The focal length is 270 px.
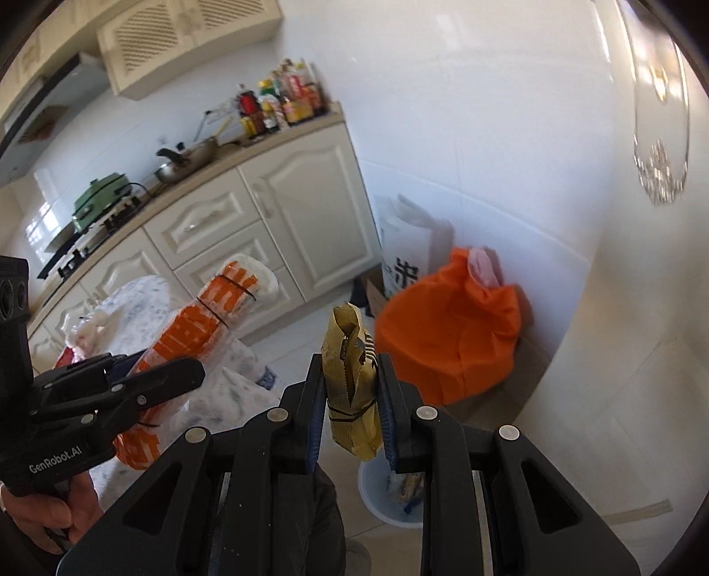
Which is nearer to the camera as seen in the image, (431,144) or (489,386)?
(489,386)

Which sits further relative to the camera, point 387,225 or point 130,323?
point 387,225

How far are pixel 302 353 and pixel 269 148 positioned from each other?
801 millimetres

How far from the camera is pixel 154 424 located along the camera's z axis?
103 millimetres

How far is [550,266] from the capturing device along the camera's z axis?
0.393 m

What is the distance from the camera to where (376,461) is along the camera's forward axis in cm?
54.6

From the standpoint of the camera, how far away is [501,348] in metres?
0.476

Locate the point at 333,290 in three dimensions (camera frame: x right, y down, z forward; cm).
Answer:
(-6.8, 0.0, 125.5)

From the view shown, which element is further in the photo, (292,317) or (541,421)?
(292,317)

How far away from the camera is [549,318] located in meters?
0.445

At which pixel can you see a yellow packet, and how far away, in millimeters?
(352, 377), 100 millimeters

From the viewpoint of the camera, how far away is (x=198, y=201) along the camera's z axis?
783mm

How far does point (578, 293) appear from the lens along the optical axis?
0.345 m

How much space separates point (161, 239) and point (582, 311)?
1.105 m

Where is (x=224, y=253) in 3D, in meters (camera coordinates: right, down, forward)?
(-0.450, -0.138, 0.925)

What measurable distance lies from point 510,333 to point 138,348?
640 mm

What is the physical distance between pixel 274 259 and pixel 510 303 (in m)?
0.834

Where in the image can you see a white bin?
(377, 500)

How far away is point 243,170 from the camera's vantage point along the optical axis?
795 millimetres
